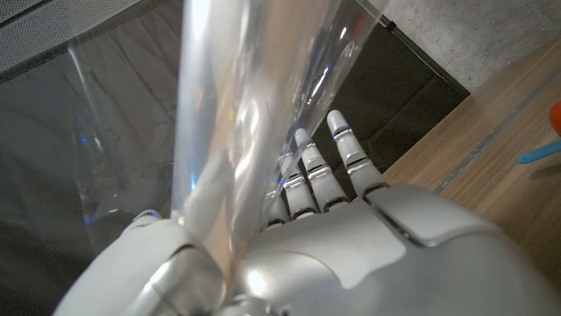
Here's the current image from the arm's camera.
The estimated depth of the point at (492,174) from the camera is 0.220 metres.
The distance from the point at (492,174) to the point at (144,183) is 0.657 metres.
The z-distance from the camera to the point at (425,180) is 0.328 metres.
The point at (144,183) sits 0.509 metres from the camera.
